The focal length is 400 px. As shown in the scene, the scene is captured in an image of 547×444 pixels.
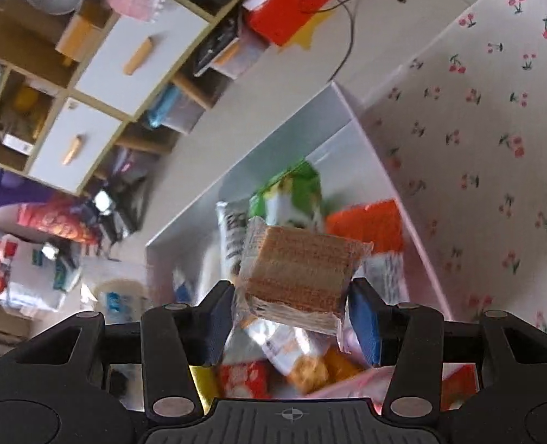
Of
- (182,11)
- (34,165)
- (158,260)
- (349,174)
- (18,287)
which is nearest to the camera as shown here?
(349,174)

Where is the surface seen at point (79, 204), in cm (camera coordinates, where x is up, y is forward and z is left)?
(5.4, 137.9, 71.7)

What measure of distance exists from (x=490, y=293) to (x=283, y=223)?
0.138 metres

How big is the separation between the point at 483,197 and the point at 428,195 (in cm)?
3.8

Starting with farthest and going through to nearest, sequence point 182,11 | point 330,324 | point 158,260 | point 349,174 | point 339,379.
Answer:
point 182,11 > point 158,260 > point 349,174 > point 339,379 > point 330,324

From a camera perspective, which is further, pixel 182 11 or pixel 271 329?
pixel 182 11

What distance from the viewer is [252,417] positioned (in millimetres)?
58

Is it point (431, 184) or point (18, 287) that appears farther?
point (18, 287)

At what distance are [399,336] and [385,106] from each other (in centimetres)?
23.8

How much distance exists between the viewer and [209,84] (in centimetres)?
113.6

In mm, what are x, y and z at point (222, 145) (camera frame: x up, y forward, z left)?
(203, 1059, 137)

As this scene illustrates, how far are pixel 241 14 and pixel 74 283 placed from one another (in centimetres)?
133.1

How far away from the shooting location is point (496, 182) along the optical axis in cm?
21.5

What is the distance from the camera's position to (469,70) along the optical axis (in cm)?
24.5

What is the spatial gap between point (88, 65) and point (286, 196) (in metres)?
0.875

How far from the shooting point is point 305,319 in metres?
0.134

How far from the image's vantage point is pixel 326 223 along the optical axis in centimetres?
25.7

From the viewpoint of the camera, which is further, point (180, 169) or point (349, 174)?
point (180, 169)

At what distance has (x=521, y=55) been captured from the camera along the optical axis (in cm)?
21.7

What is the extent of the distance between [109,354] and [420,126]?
24.7cm

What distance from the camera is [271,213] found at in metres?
0.275

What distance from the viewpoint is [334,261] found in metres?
0.138

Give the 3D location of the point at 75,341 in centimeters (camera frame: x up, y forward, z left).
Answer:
(-2.8, 8.3, 4.6)
